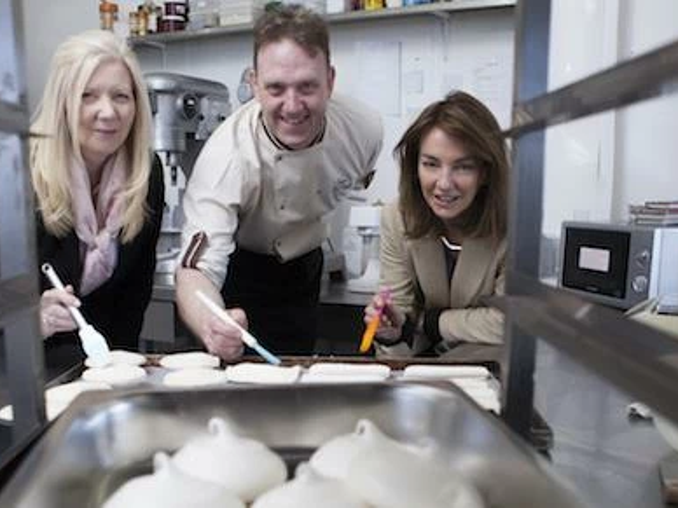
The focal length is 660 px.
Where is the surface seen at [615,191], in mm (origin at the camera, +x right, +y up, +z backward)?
(1072, 244, -2616)

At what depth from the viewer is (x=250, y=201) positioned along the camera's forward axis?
193cm

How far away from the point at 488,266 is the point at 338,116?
749mm

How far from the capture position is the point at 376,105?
2.95 meters

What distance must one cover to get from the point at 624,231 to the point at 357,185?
2.95ft

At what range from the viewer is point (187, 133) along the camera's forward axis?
256cm

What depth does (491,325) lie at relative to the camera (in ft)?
5.39

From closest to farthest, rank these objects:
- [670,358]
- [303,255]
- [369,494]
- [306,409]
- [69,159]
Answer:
[670,358] < [369,494] < [306,409] < [69,159] < [303,255]

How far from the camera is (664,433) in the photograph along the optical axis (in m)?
0.88

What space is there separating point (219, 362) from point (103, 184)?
2.32ft

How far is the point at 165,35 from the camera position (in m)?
3.04

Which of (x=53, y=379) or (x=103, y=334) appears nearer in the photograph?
(x=53, y=379)

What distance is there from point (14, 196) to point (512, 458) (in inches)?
19.3

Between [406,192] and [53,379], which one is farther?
[406,192]

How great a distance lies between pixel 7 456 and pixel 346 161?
5.78 feet

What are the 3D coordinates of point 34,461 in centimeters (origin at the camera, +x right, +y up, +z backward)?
(-24, -17, -52)

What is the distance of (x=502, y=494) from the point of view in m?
0.56

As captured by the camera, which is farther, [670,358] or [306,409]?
[306,409]

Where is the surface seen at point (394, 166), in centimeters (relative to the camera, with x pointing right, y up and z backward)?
(24, 39, -297)

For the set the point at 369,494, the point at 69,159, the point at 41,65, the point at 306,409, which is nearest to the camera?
the point at 369,494

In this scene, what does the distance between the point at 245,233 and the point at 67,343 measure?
651mm

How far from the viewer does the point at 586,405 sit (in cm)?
108

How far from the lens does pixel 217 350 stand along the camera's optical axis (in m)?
1.50
